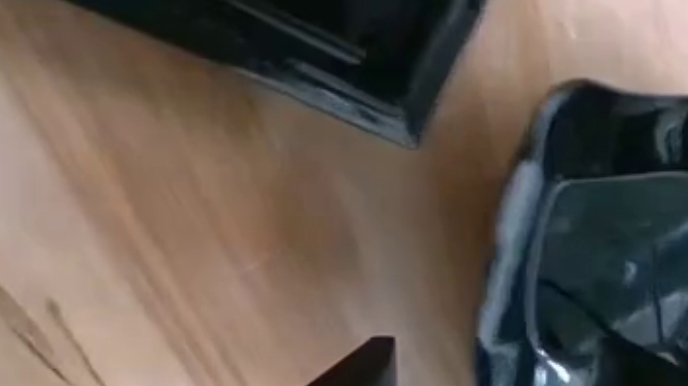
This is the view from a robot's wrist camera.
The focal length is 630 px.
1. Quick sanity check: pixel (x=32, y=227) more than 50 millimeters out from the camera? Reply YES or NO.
YES
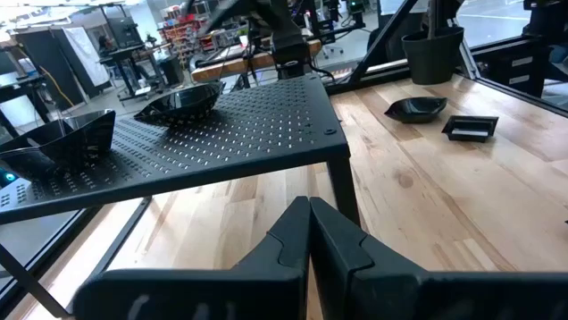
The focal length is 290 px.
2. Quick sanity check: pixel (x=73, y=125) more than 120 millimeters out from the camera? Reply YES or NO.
YES
